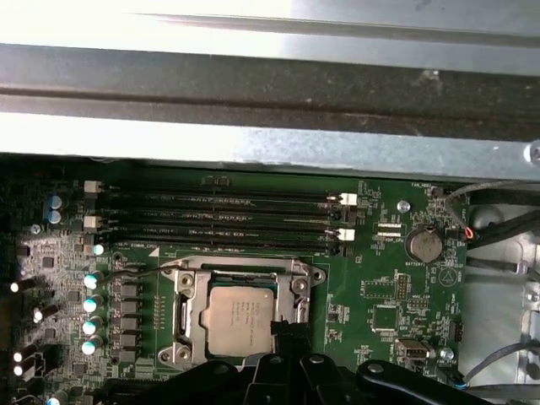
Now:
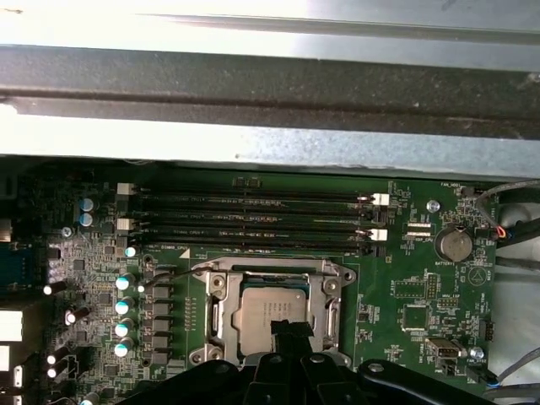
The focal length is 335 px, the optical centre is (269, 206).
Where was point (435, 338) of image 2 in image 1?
[405, 339]
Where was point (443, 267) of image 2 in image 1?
[413, 268]
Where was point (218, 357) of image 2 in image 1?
[186, 355]
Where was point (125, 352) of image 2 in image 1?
[92, 349]
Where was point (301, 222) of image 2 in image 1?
[270, 221]
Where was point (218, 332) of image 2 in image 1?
[186, 331]
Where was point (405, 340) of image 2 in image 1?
[375, 340]
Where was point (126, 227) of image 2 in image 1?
[93, 225]
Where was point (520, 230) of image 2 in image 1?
[491, 232]
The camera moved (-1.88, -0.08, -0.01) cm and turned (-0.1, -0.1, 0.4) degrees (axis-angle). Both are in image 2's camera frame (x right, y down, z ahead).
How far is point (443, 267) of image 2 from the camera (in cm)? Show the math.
In image 1: (413, 268)
Lens distortion: small
Without the rotation = (413, 268) rotated by (0.1, 0.1, -0.4) degrees = (414, 266)
Disparity in x = 414 - 443 = -29 px
Pixels from centre = 414 - 269 = 145 px
Depth = (focal length * move right - pixels from centre * move ahead) / disparity = (335 * (-1.88) - 145 * (-0.01)) / (-29) = (-629.8 - (-1.45)) / (-29) = -628.35 / (-29) = 21.7 cm
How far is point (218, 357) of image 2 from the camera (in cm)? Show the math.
In image 1: (186, 355)
Lens distortion: small
Without the rotation = (186, 355) rotated by (0.1, 0.1, -0.4) degrees = (188, 355)
Disparity in x = 188 - 218 = -30 px
Pixels from centre = 188 - 269 = -81 px
Depth = (focal length * move right - pixels from centre * move ahead) / disparity = (335 * (-1.88) - (-81) * (-0.01)) / (-30) = (-629.8 - 0.81) / (-30) = -630.61 / (-30) = 21.0 cm
